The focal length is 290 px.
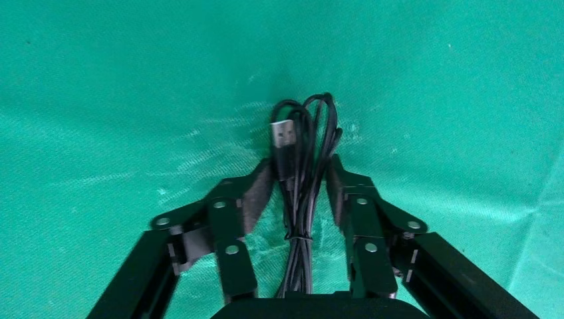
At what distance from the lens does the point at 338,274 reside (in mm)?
178

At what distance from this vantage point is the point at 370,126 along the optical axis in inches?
6.46

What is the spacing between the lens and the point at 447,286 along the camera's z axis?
0.282 ft

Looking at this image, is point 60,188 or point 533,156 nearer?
point 60,188

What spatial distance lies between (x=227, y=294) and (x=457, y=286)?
0.212 feet

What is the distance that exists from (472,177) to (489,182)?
13mm

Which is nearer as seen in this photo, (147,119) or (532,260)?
(147,119)

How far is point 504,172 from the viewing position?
0.602 feet

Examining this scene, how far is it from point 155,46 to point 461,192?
7.65 inches

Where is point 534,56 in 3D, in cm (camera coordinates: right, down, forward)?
(15.0, -6.3, 17.2)

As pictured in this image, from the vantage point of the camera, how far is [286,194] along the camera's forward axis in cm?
15.6

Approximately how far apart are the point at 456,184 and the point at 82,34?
0.720 feet

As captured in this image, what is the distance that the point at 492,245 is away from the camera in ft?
0.631

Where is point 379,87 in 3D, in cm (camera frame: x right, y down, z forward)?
(5.3, -4.2, 16.1)

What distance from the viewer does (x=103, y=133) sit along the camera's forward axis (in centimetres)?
14.4

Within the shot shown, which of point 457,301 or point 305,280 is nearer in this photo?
point 457,301

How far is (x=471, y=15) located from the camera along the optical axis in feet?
0.528

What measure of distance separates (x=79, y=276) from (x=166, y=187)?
0.225ft

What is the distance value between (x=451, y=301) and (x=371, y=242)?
0.028m

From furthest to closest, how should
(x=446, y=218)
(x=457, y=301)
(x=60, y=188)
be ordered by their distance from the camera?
(x=446, y=218)
(x=60, y=188)
(x=457, y=301)

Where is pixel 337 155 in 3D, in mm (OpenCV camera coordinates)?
(29, -4, 158)

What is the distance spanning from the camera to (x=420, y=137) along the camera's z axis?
6.69 inches

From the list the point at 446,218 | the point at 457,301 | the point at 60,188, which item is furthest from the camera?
the point at 446,218
